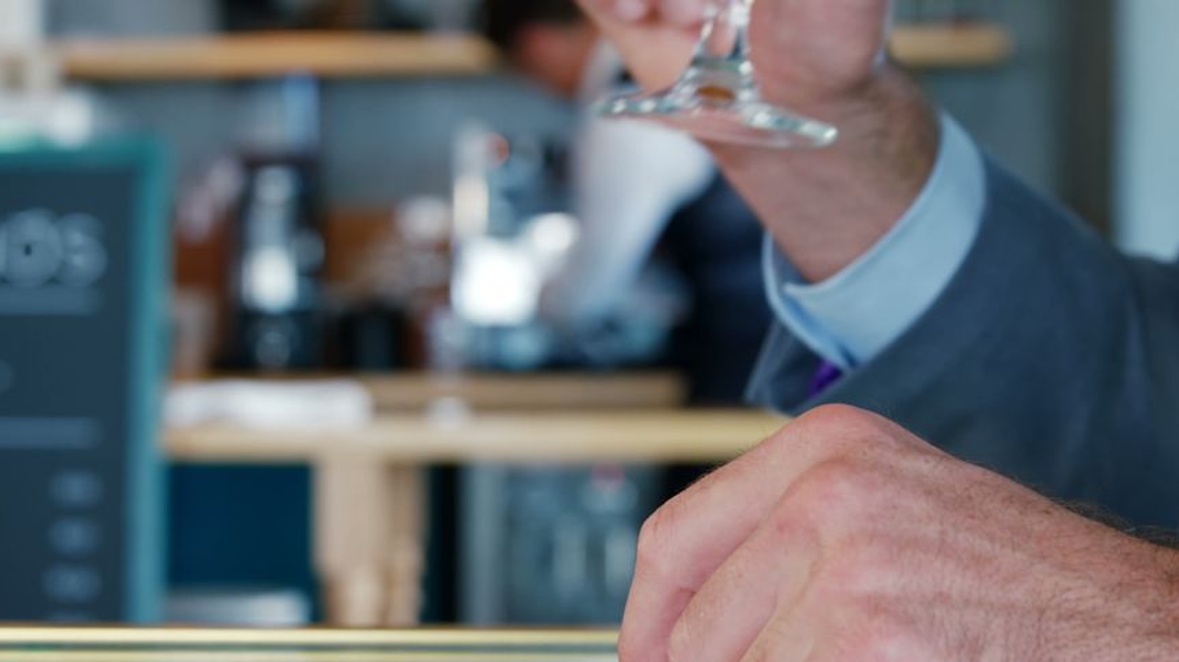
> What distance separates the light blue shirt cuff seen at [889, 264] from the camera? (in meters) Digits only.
0.906
